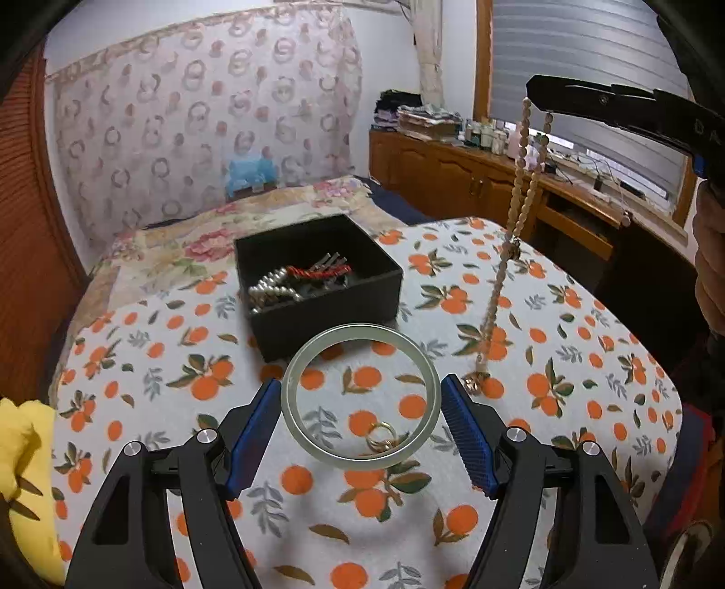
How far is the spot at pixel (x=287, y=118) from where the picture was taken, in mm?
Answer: Roughly 1607 mm.
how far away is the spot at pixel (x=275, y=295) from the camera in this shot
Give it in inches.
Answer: 9.6 in, roughly.
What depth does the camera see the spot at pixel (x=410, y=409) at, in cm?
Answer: Somewhere near 19.5 cm.
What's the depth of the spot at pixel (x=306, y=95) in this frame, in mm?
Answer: It's 1538 mm away.
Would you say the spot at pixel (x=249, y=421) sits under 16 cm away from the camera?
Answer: yes
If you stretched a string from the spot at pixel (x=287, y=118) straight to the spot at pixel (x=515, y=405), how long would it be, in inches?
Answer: About 83.6 in.
